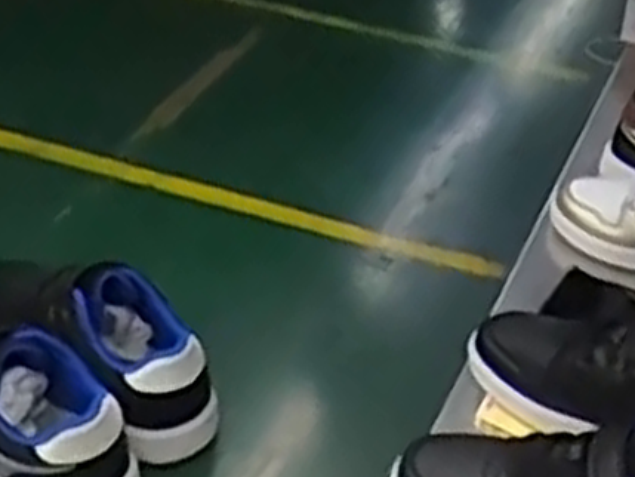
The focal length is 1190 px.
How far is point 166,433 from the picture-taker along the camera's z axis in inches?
31.33

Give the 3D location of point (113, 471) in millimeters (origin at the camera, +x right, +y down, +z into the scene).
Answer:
(-129, 148, 777)

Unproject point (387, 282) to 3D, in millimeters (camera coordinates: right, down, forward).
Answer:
(82, 51, 1399)

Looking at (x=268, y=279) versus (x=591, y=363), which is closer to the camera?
(x=591, y=363)

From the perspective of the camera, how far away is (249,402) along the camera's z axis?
5.137ft

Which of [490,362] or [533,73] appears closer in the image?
[490,362]

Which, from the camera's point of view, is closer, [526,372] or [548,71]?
[526,372]

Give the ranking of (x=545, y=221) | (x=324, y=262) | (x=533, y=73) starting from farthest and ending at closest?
(x=324, y=262), (x=533, y=73), (x=545, y=221)

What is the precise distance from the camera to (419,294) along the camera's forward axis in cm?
139.6

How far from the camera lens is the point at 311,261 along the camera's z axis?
141.5 centimetres

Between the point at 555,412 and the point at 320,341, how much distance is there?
2.466 feet

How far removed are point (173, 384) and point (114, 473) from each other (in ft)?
0.216

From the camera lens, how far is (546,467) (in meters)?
0.670

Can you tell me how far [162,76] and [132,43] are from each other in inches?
2.01

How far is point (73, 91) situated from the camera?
4.917ft

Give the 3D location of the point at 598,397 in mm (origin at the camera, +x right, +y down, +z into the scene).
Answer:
(175, 99, 732)

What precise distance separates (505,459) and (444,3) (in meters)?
1.063

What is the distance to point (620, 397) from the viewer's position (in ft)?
2.353

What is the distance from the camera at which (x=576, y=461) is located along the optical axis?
660 mm

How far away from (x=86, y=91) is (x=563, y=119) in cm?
63.2

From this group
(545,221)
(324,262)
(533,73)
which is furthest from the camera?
(324,262)

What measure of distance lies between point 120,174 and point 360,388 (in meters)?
0.554

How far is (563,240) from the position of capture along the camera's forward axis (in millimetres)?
949
